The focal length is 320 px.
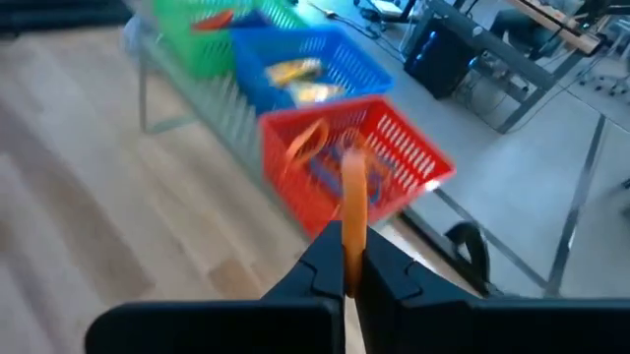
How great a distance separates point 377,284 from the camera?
70 millimetres

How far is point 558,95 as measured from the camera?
386.7 centimetres

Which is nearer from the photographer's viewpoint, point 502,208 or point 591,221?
point 502,208

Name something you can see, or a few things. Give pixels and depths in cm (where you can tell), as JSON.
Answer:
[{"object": "thin orange band", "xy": [351, 197]}, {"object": "red basket", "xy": [296, 197], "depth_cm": 24.8}]

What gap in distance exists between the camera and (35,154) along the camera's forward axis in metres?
0.364

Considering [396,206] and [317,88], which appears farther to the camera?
[317,88]

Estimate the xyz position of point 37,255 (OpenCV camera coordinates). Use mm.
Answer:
(-274, 76, 303)

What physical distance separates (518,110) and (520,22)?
75.2 centimetres

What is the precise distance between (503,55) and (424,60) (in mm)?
650

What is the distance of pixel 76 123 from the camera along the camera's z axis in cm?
40.9

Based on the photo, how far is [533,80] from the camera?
8.814 ft

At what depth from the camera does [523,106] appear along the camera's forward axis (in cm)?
282.9

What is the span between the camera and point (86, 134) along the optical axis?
0.404 m

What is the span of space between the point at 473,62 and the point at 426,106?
610 mm

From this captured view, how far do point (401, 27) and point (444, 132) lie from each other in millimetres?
1583

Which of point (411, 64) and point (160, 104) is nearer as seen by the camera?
point (160, 104)

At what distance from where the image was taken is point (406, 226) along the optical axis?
49.7 cm

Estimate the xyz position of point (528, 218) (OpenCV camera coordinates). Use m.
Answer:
(1.437, 0.298, 2.199)
